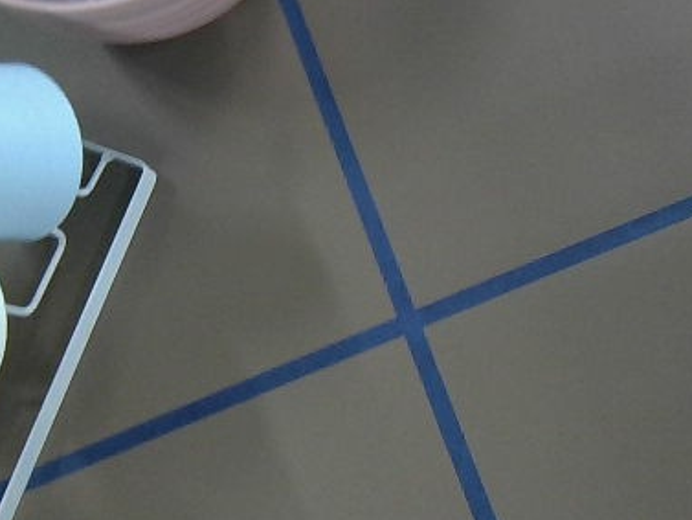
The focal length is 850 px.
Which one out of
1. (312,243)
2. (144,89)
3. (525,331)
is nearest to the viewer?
(525,331)

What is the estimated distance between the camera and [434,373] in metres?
0.418

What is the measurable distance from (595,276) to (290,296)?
0.505 feet

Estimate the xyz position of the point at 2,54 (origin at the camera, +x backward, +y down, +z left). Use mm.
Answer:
(-504, -116, 193)

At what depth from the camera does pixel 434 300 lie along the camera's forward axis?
427 mm

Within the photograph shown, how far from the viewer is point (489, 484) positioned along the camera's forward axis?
1.317 ft

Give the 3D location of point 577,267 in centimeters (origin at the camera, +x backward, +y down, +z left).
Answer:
(-41.7, 0.4, -11.5)

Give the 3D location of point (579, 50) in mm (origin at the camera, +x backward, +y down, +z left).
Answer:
(-442, -110, -123)

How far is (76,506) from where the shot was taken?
1.431 feet

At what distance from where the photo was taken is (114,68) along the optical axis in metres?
0.489

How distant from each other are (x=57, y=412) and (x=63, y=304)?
56 mm

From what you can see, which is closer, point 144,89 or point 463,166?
point 463,166

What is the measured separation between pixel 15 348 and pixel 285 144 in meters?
0.175

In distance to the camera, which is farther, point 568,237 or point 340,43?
point 340,43

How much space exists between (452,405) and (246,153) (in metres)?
0.172

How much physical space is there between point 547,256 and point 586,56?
0.361 ft

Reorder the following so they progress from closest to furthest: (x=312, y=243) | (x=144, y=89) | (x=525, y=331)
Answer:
(x=525, y=331) < (x=312, y=243) < (x=144, y=89)

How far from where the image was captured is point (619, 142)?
42.7 centimetres

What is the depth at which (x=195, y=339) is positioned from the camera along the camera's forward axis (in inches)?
17.53

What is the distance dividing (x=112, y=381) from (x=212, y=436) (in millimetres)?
60

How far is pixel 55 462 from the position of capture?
1.453ft

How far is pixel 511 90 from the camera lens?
444 millimetres
